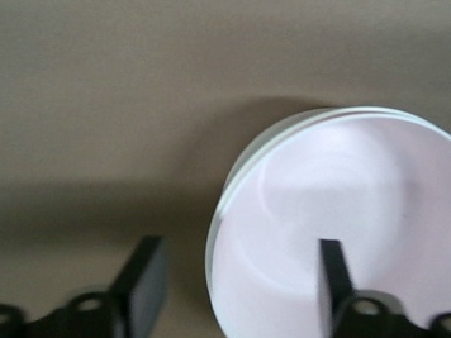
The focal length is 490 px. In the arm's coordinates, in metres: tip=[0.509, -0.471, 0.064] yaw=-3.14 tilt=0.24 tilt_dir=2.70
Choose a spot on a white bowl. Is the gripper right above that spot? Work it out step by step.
White bowl: pixel (375, 180)
Where the gripper would land: (226, 234)
Gap right in the image ~ 0.068 m
Gap up in the image ~ 0.015 m
Image right, in the arm's axes = (cos(yaw), sin(yaw)) = (cos(-3.14), sin(-3.14)) = (-1.000, -0.002)
Image up, in the arm's axes = (-sin(yaw), cos(yaw)) = (0.002, -1.000)
Move = gap right * image right + gap up * image up = 0.068 * (-1.000, -0.002) + 0.015 * (0.002, -1.000) = (-0.068, -0.015) m
Goal = tip + move = (0.509, -0.471) + (-0.068, -0.015) = (0.441, -0.486) m
Length of the move = sqrt((-0.068)**2 + (-0.015)**2) = 0.070 m
Lined up (within 0.02 m)? 0.070 >= 0.02, so no
